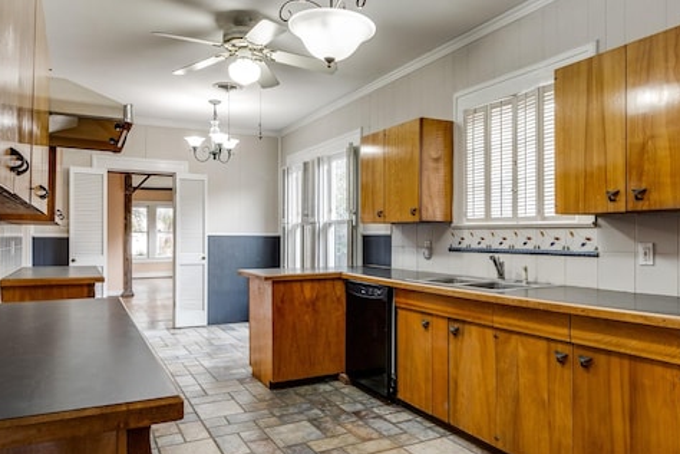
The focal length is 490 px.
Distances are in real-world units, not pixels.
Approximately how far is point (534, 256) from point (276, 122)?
14.9 feet

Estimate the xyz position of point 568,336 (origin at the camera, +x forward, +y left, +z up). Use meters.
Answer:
(2.34, -1.08, -0.52)

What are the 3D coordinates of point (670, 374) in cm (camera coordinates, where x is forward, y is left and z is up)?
(195, -129, -58)

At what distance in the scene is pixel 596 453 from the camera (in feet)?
7.26

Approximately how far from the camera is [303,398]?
3.73 meters

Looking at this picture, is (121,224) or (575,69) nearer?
(575,69)

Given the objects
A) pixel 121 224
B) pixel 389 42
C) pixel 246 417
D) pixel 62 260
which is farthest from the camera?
pixel 121 224

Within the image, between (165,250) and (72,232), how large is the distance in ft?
23.4

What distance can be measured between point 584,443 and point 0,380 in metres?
2.33

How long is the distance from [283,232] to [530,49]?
177 inches

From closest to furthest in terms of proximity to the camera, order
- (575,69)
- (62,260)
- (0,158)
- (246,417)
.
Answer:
(0,158) < (575,69) < (246,417) < (62,260)

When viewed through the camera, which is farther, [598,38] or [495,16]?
[495,16]

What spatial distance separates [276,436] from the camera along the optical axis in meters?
3.02

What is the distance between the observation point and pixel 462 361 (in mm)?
2985

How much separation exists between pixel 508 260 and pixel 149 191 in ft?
36.6

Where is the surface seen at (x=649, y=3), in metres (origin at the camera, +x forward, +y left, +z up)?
(2.75, -1.65, 1.19)

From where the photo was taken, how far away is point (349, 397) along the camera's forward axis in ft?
12.4

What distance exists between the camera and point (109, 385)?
38.5 inches

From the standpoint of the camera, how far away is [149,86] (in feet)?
17.1

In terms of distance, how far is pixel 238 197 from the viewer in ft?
23.7

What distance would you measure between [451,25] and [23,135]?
10.4ft

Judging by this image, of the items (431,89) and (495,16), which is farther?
(431,89)

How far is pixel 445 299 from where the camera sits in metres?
3.10
